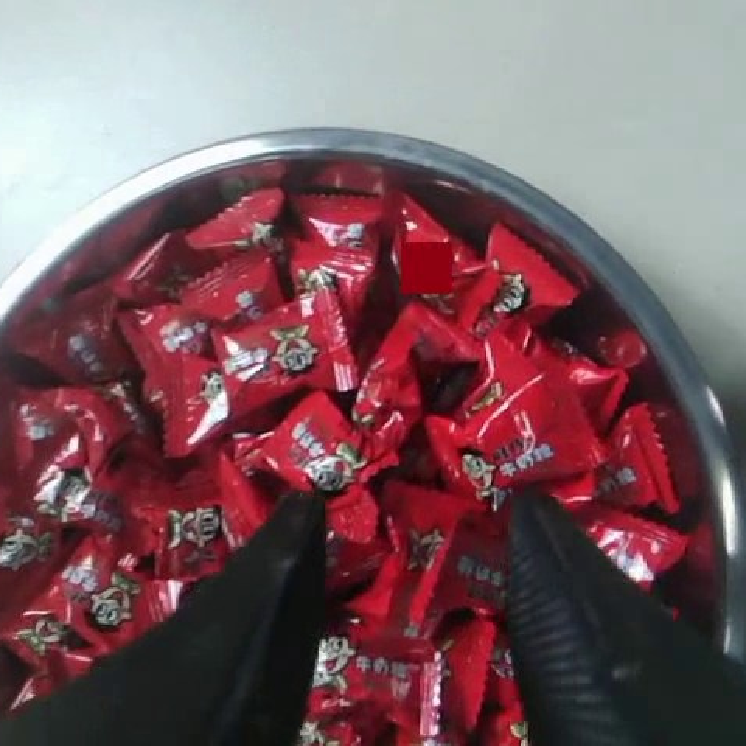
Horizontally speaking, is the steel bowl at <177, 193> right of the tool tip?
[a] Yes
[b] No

[b]

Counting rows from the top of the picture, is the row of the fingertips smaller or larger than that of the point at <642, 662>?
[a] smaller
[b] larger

[a]

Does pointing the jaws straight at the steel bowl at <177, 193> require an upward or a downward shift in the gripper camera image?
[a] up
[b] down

[a]

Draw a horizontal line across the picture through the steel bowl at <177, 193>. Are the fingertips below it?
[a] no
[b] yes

[b]

